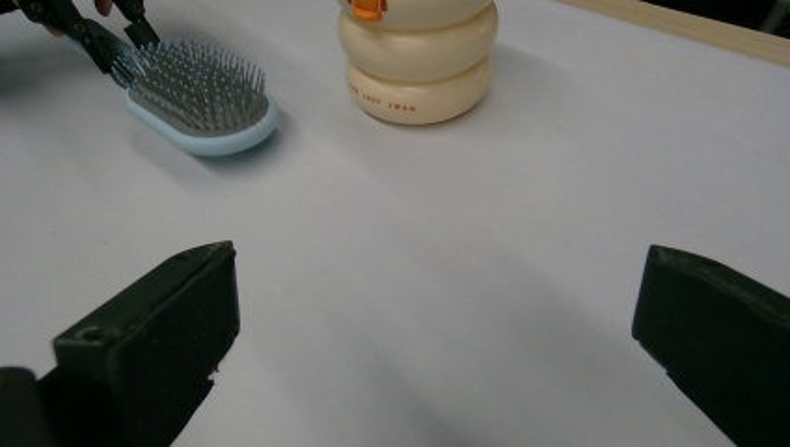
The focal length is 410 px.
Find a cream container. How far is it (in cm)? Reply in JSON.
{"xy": [420, 60], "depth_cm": 23.3}
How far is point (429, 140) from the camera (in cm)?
26.9
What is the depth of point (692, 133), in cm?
25.8
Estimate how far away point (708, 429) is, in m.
0.153
